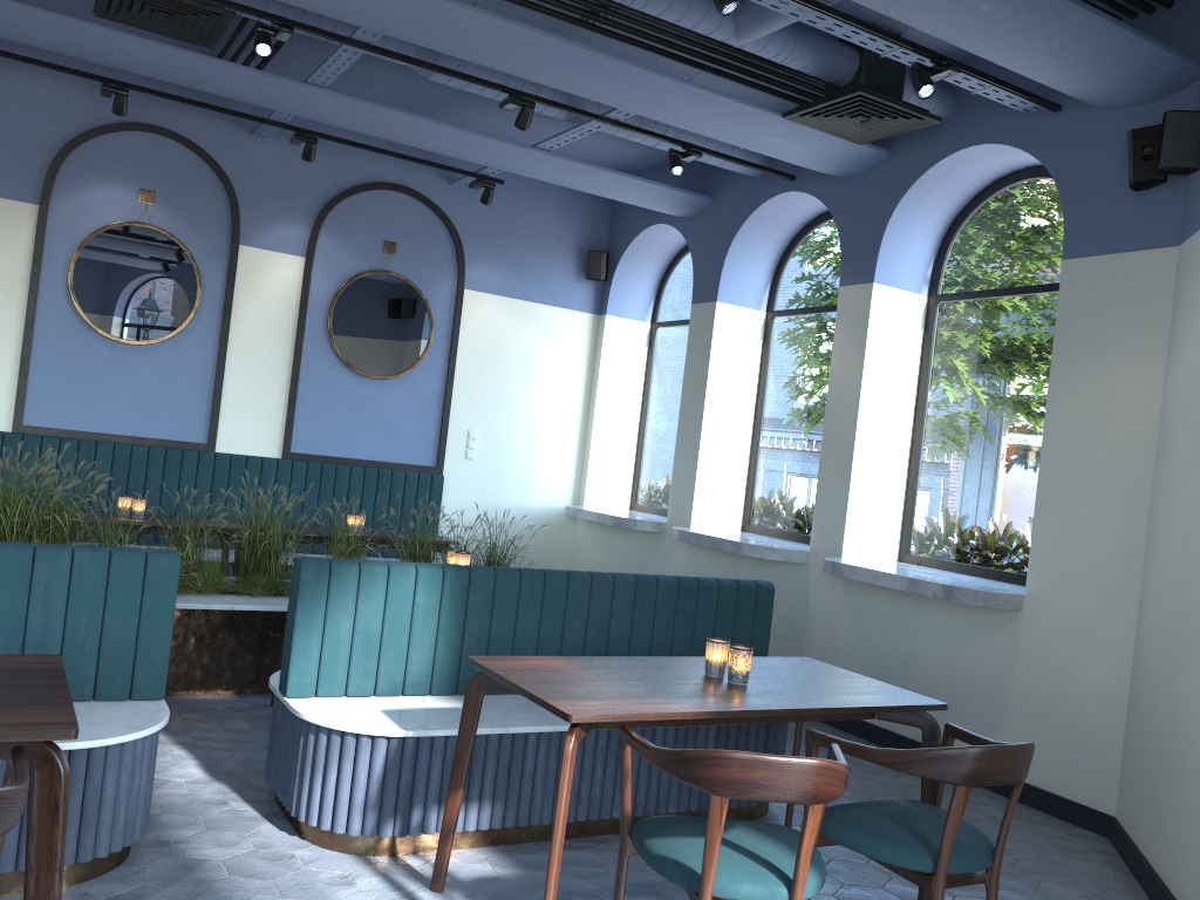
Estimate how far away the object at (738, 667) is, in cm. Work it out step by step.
Endpoints: (742, 644), (736, 685)
Actual span ≈ 13.3 cm
Span in the image = √((742 − 736)² + (685 − 644)²) = 41 px
Focal length ≈ 1040 px
Distance from the camera = focal length × actual span ÷ span in the image = 1040 × 13.3 ÷ 41 = 337.4 cm
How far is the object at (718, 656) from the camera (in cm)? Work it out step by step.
Endpoints: (718, 638), (713, 678)
Actual span ≈ 13.6 cm
Span in the image = √((718 − 713)² + (678 − 638)²) = 40 px
Distance from the camera = focal length × actual span ÷ span in the image = 1040 × 13.6 ÷ 40 = 353.6 cm
